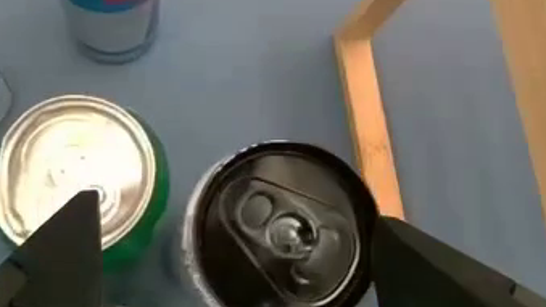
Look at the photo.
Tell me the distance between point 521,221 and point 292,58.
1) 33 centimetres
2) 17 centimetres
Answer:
2
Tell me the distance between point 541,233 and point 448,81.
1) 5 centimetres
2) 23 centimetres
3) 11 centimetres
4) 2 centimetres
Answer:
3
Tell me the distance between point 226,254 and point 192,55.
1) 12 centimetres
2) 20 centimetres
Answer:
2
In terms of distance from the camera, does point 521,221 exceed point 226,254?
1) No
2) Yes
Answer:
2
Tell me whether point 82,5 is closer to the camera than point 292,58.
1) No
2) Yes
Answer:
2
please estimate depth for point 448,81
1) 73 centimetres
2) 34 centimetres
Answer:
2
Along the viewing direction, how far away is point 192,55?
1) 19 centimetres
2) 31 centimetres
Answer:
2
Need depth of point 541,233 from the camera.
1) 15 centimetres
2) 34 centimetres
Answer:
2
